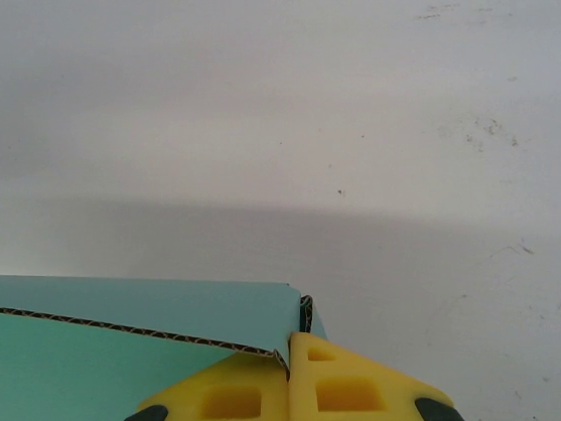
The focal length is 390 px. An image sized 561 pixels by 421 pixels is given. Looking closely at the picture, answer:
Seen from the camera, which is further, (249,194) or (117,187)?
(117,187)

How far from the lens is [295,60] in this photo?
0.299 m

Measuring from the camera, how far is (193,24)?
34.7 centimetres

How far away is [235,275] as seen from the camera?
8.77 inches

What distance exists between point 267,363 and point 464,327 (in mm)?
144

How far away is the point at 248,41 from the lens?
1.054ft

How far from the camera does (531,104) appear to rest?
241mm

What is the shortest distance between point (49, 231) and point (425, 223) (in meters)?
0.240

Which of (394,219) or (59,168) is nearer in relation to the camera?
(394,219)

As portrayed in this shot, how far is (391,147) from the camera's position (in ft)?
0.805

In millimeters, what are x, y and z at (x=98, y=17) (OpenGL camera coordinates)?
(-180, 191, -383)

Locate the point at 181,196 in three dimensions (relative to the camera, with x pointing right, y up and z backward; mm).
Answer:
(-64, 9, -257)

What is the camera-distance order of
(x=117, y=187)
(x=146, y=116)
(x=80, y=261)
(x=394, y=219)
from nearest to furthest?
(x=394, y=219) < (x=80, y=261) < (x=117, y=187) < (x=146, y=116)

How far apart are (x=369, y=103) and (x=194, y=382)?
232 millimetres

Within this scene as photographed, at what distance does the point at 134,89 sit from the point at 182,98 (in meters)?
0.048

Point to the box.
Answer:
(105, 371)

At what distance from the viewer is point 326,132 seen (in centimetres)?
26.1

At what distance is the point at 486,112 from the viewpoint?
24.5cm
